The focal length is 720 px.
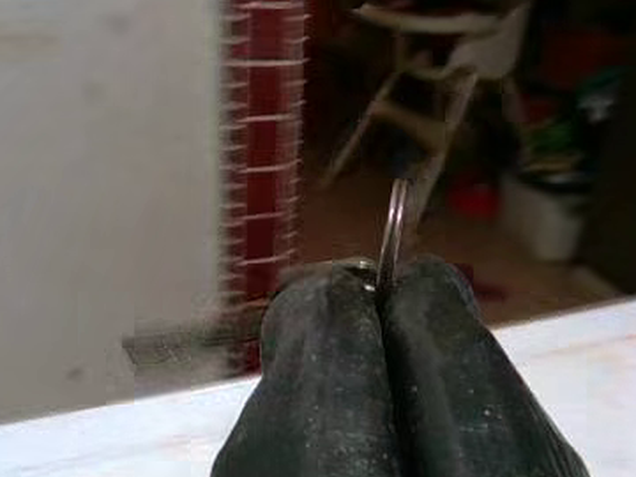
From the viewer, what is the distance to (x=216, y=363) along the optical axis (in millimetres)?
804

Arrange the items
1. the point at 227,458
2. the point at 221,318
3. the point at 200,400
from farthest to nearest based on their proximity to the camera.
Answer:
the point at 221,318 → the point at 200,400 → the point at 227,458

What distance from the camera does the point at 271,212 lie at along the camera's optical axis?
0.727 m

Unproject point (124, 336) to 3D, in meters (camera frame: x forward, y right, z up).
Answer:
(0.760, -0.207, -0.104)

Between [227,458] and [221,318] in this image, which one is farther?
[221,318]

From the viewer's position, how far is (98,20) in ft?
2.056

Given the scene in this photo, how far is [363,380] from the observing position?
69 millimetres

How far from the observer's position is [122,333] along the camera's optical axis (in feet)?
2.485

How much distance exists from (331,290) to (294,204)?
0.650 meters

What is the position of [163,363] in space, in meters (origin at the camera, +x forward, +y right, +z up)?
(0.787, -0.171, -0.137)

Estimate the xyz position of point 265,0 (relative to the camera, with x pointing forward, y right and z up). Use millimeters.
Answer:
(639, -47, 210)

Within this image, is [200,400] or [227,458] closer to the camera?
[227,458]

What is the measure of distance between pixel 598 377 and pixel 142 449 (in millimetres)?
232

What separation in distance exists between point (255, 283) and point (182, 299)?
81 mm

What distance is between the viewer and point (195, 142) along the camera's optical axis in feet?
2.287

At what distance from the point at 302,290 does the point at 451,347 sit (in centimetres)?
2.1

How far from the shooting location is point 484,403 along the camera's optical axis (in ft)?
0.218

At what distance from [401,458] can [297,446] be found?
1.1 cm

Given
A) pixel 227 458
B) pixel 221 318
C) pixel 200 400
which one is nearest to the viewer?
pixel 227 458

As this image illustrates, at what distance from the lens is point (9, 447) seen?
0.975 ft

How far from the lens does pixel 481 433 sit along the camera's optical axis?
0.064 m
